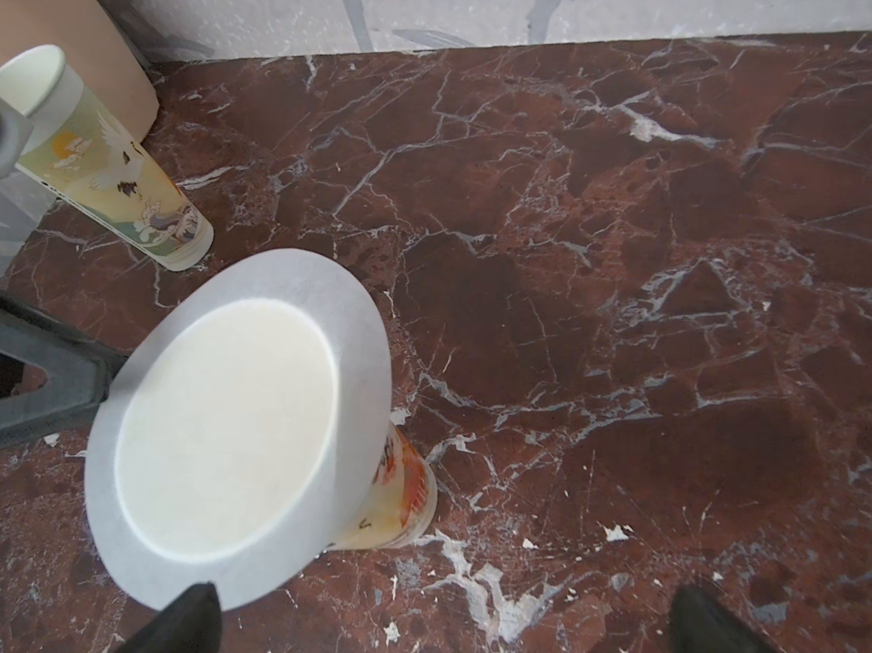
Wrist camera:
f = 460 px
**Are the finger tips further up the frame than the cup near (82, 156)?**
no

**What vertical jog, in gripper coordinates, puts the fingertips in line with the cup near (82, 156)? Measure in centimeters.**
5.3cm up

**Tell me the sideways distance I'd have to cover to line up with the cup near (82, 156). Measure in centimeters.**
27.0cm to the left

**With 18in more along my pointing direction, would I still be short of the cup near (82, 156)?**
no

